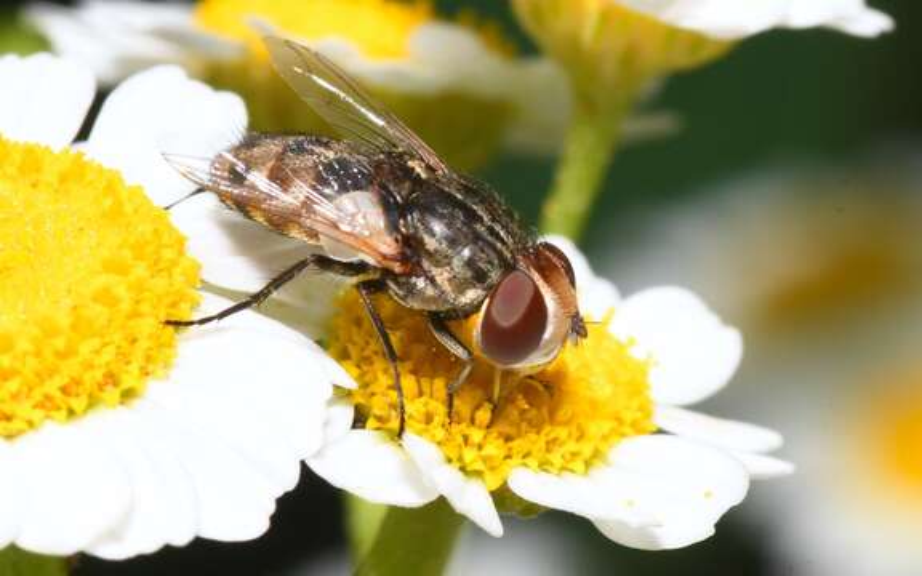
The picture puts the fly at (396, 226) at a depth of 0.061 metres.
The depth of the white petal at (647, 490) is 0.061 metres.
